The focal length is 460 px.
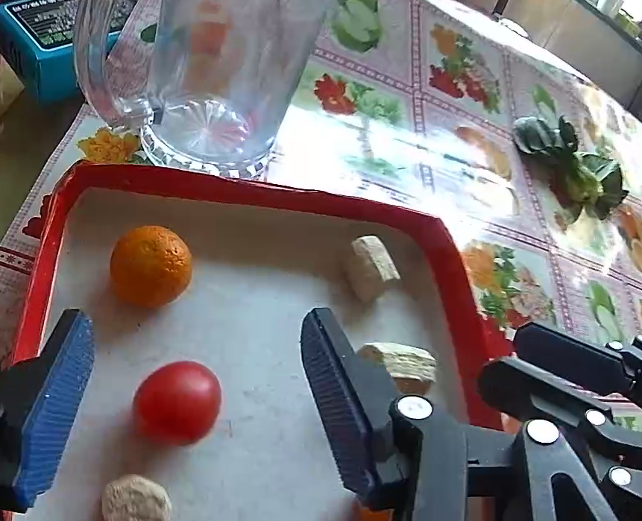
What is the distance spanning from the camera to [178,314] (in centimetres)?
19.2

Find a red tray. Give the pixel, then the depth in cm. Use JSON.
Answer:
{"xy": [257, 188], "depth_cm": 21.8}

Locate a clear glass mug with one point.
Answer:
(220,32)

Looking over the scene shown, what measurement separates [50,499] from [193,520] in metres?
0.054

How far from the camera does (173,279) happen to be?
179mm

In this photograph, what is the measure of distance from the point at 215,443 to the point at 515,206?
0.978ft

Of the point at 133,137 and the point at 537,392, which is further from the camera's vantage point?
the point at 133,137

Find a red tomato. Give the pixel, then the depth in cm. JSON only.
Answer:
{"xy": [177, 401], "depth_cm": 14.9}

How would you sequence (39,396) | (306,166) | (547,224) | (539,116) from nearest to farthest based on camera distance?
(39,396) < (306,166) < (547,224) < (539,116)

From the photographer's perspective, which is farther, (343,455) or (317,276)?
(317,276)

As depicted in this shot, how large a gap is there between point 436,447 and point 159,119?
19.8cm

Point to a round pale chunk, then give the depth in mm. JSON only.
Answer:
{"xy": [136, 505], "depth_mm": 131}

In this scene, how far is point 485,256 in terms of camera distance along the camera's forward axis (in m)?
0.308

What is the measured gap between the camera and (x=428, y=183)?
0.325 meters

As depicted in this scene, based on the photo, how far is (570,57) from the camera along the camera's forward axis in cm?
150.3

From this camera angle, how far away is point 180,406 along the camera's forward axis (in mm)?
149

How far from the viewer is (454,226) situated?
0.311 metres

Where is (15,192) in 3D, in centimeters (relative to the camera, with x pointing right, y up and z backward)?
(-15.5, 3.2, -19.5)

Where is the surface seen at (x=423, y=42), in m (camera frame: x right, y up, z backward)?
(0.108, 0.199, -0.397)

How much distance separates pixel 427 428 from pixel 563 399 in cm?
8.8

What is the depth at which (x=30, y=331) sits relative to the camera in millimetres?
141
